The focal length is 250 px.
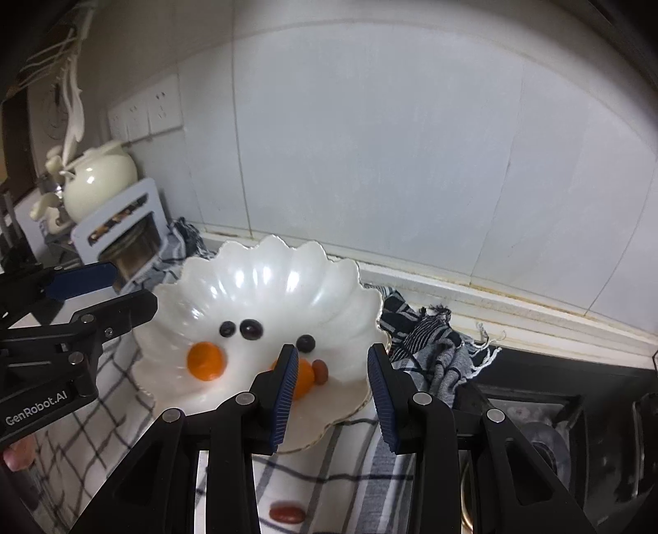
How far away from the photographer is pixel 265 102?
0.795ft

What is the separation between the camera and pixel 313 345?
284 mm

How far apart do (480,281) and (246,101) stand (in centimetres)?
39.5

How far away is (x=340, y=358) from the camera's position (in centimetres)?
27.3

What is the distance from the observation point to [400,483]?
17.1 centimetres

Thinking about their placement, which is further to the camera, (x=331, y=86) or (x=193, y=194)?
(x=193, y=194)

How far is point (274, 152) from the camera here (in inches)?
11.30

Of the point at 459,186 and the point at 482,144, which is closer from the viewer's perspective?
the point at 482,144

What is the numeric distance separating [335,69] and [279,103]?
0.261 feet

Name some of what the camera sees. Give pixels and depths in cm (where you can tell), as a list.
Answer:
- cream pot (101,181)
- small red-brown fruit (320,371): 25.1 cm
- gas stove (554,431)
- white scalloped bowl (262,268): 34.8 cm
- red date (286,514)
- white toaster (123,230): 29.9 cm

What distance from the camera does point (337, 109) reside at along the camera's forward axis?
0.759 ft

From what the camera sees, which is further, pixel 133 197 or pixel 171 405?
pixel 133 197

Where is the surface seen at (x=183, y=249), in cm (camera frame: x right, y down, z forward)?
(-25.8, -5.7, 37.9)

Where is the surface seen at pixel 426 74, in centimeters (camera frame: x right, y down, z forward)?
(9.3, -20.7, 17.7)

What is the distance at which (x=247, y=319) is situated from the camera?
0.949 feet

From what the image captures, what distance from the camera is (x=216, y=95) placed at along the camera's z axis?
0.244 metres

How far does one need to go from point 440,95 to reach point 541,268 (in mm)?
260

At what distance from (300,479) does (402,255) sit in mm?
296
